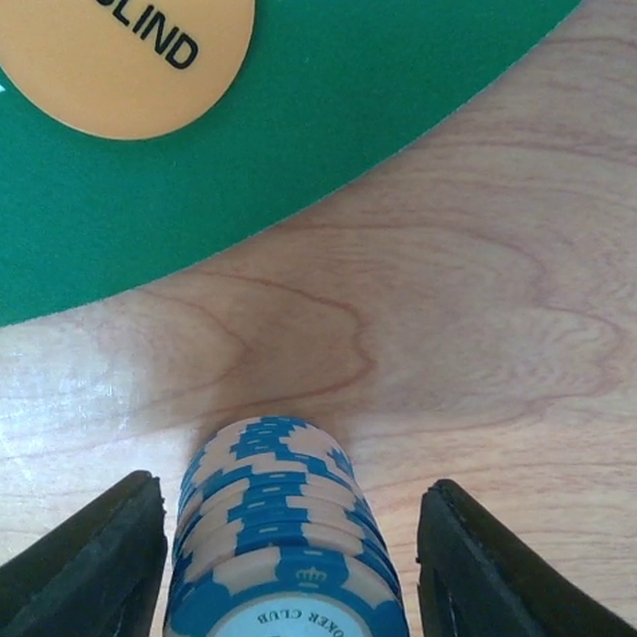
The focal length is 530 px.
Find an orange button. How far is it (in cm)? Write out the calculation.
Pixel: (128, 70)
Endpoints: (4, 69), (239, 69)
Span in pixels = 239 - 4 = 235 px
True span ≈ 4.2 cm
Distance = focal length * true span / span in pixels = 530 * 4.2 / 235 = 9.5 cm
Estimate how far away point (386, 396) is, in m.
0.12
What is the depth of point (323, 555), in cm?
7.8
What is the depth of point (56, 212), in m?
0.10
